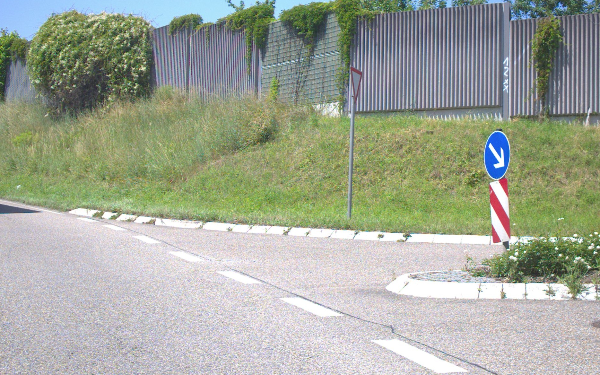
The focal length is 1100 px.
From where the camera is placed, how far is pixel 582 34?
2945 centimetres

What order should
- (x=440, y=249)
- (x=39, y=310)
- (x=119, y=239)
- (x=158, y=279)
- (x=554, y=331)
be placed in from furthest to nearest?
(x=119, y=239) → (x=440, y=249) → (x=158, y=279) → (x=39, y=310) → (x=554, y=331)

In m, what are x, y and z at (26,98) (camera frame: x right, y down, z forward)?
(-12.95, -4.18, 52.01)

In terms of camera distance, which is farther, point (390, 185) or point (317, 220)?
point (390, 185)

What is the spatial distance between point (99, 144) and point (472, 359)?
30487 millimetres

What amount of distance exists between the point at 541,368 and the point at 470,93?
76.6 feet

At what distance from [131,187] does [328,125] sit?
6.24 m

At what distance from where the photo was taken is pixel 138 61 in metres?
43.5

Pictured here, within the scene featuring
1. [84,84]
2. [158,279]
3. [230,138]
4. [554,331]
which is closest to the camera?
[554,331]

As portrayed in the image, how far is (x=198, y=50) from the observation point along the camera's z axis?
4164 cm

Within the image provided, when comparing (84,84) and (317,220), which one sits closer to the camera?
(317,220)

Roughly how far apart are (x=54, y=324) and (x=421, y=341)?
135 inches

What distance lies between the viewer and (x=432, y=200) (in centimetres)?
2521

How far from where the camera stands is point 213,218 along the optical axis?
23156mm

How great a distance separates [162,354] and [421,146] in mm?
20080

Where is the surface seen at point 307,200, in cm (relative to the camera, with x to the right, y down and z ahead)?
(19, 31, 2688)

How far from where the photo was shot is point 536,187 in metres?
25.7

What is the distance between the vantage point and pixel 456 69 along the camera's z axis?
3130 cm

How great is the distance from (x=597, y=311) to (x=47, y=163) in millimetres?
32910

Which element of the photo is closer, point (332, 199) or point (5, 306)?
point (5, 306)

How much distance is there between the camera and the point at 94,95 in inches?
1753

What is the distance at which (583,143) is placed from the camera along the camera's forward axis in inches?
1070

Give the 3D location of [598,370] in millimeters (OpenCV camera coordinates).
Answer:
(2208, 1344, 8135)
